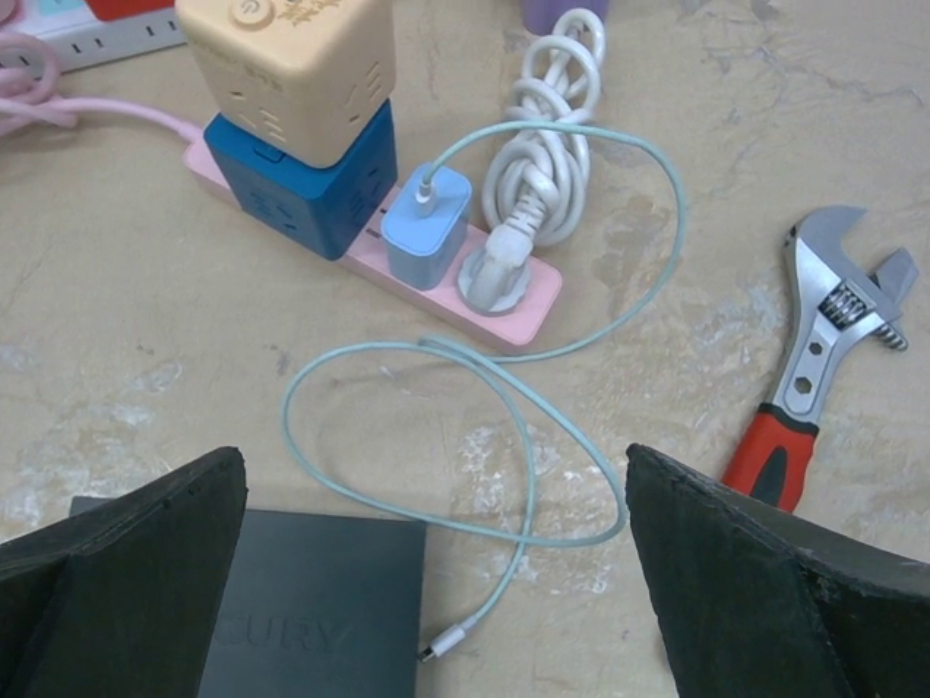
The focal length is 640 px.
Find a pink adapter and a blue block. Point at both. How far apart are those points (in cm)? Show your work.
Pink adapter: pixel (506, 331), depth ≈ 29.9 cm
Blue block: pixel (316, 204), depth ≈ 25.6 cm
Difference in the image plane ≈ 9.5 cm
Depth difference = 29.9 - 25.6 = 4.3 cm
Straight-line distance = sqrt(difference in the image plane^2 + depth difference^2) = sqrt(9.5^2 + 4.3^2) = 10.4 cm
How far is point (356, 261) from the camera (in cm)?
31.2
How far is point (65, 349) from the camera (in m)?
0.32
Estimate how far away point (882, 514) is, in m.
0.30
